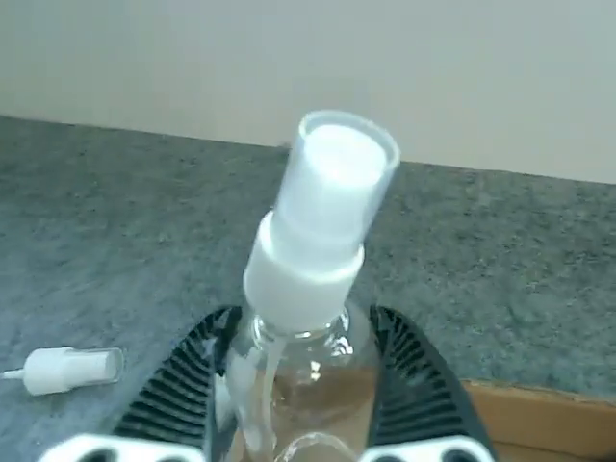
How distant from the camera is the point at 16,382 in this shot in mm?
233

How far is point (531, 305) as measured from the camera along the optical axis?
0.737ft

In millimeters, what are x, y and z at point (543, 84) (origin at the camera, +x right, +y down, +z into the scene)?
(131, -86, 254)

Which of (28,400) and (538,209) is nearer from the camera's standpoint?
(28,400)

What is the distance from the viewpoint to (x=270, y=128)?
353mm

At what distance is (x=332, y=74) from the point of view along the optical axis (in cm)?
29.9

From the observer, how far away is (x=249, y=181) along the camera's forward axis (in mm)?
333

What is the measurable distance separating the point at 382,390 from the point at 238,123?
30.7 centimetres

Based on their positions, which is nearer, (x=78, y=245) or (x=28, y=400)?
(x=28, y=400)

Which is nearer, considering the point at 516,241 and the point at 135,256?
the point at 516,241

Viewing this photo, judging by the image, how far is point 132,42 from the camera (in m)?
0.34

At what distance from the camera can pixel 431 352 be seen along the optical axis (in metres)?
0.10

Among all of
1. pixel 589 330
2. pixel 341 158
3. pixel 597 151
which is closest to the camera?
pixel 341 158

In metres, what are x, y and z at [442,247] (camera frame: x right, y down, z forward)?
(0.074, 0.010, 0.260)

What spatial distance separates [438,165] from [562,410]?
198 mm

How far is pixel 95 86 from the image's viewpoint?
0.40 m

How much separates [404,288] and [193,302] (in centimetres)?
12.3

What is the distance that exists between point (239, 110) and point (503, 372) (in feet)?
0.88

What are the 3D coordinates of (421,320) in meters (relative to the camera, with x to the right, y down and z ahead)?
(0.054, 0.047, 0.227)

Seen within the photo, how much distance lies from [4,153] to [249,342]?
0.43 meters

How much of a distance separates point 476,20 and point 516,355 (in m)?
0.18

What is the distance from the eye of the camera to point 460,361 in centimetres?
20.8

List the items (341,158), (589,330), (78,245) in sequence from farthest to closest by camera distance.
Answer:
1. (78,245)
2. (589,330)
3. (341,158)
